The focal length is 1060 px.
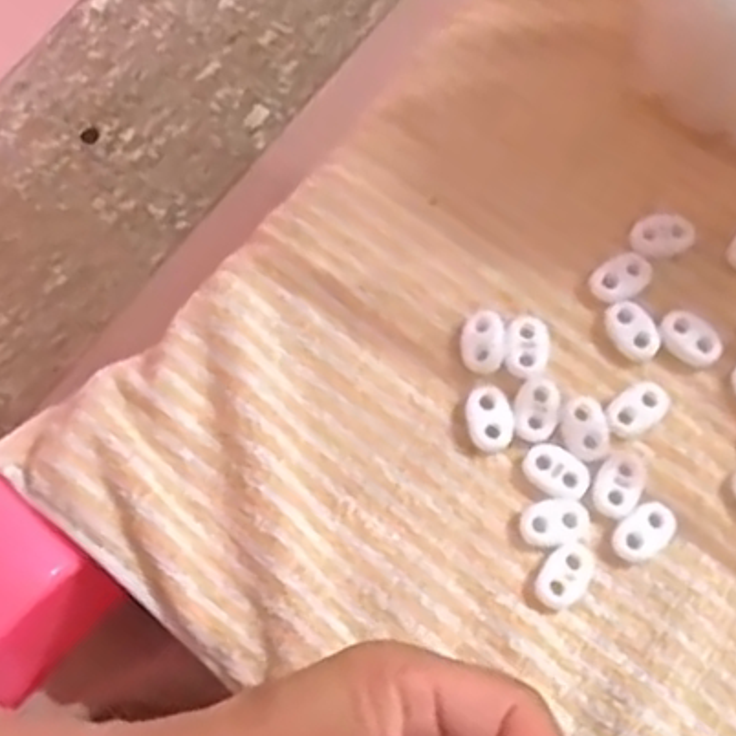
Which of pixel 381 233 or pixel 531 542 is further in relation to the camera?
pixel 381 233

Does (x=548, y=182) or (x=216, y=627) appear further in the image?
(x=548, y=182)

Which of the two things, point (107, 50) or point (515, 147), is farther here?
point (107, 50)

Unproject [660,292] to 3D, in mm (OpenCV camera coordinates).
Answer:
(102, -26, 374)

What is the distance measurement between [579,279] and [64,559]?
0.206 meters

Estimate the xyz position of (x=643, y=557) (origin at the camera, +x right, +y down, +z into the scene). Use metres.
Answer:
(0.090, 0.062, 0.348)

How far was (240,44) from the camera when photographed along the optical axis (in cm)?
101.1

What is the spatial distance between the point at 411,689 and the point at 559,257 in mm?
172

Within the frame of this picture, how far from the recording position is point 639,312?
1.220 ft

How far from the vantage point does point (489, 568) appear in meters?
0.350

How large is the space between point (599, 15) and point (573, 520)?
0.199 metres

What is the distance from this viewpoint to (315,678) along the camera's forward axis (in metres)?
0.293

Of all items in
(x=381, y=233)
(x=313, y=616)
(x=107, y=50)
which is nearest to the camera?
(x=313, y=616)

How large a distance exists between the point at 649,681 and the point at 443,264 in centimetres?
15.8

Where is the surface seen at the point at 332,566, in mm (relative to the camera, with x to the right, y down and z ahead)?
(-12, 66, 351)

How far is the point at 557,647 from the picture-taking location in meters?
0.343

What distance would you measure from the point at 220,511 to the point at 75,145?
704 mm

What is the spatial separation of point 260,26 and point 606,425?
0.760 meters

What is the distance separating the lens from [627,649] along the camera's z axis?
13.52 inches

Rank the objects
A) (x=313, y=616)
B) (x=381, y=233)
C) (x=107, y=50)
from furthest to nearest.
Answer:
1. (x=107, y=50)
2. (x=381, y=233)
3. (x=313, y=616)

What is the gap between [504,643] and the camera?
0.343 m

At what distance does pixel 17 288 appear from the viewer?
0.920 m

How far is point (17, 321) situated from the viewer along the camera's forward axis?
92.3 centimetres
